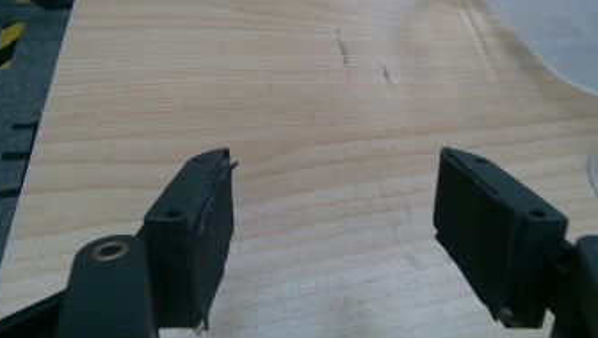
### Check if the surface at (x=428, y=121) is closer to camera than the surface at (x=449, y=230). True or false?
False

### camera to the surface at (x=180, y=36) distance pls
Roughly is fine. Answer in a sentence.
The depth at the surface at (x=180, y=36) is 21 cm.

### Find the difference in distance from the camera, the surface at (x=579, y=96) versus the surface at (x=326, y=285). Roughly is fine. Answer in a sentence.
Behind the surface at (x=326, y=285), at a greater camera distance, sits the surface at (x=579, y=96), by 7 cm.

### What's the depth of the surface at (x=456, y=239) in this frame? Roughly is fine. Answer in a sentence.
The surface at (x=456, y=239) is at a depth of 9 cm.

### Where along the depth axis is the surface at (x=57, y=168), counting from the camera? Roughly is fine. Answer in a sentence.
Seen from the camera, the surface at (x=57, y=168) lies at a depth of 16 cm.

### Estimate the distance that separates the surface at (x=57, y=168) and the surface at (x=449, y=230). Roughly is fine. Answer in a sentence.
Taking depth into account, the surface at (x=57, y=168) and the surface at (x=449, y=230) are 15 cm apart.

